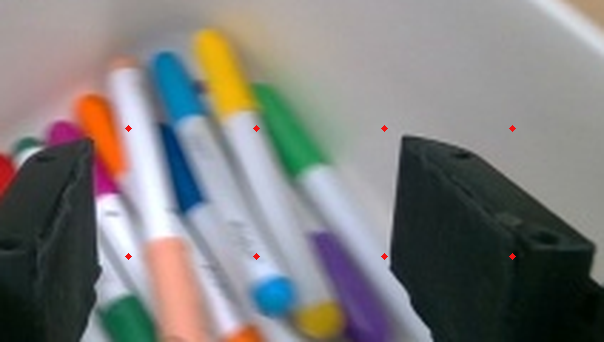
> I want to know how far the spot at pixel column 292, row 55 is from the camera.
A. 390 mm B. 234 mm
B
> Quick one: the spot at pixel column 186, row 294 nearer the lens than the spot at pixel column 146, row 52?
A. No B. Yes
B
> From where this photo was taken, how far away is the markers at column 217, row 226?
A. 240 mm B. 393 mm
A
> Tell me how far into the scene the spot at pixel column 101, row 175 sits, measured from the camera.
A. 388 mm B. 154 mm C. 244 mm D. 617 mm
C
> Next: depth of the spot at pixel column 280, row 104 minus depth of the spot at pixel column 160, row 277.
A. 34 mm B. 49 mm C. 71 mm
A
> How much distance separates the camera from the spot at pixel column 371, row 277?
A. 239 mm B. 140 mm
A
